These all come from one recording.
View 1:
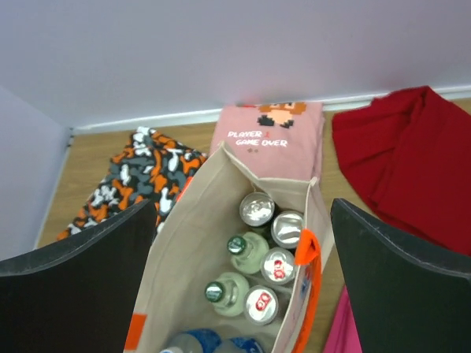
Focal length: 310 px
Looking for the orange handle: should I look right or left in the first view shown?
Right
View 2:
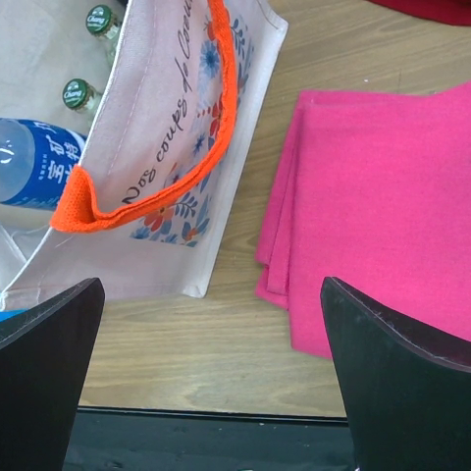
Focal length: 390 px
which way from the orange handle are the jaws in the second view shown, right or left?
Right
